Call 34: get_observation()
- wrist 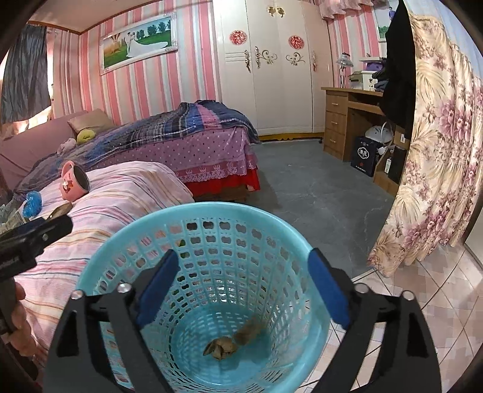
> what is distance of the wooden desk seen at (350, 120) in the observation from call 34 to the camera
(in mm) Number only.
1407
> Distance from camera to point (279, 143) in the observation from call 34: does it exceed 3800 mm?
No
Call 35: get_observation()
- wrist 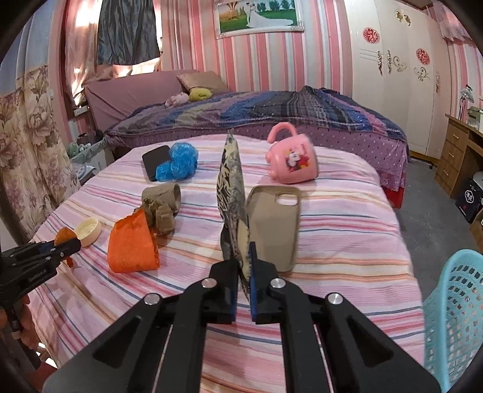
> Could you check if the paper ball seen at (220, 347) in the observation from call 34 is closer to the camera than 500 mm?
Yes
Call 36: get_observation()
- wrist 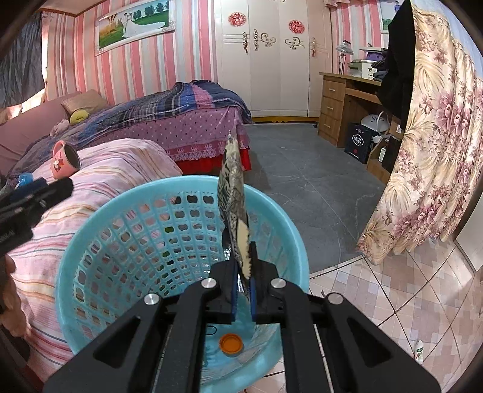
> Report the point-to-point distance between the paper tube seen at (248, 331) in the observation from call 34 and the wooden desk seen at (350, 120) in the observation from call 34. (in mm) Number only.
1785
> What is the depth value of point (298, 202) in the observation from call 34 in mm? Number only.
1111
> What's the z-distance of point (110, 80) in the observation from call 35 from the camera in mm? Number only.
1191
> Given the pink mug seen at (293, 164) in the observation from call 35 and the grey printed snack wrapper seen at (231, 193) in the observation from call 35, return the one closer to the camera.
grey printed snack wrapper
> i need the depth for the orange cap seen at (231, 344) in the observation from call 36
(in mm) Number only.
248
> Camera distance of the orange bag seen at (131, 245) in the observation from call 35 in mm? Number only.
176
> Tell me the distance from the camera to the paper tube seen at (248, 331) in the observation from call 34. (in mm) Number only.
277
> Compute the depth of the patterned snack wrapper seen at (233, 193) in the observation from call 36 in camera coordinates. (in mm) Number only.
102
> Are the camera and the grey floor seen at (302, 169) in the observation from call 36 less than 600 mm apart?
No
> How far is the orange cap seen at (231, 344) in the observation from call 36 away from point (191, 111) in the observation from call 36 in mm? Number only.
888
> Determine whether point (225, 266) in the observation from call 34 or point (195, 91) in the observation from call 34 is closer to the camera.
point (225, 266) in the observation from call 34
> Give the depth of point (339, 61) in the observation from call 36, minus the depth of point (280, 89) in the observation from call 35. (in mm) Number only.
-812
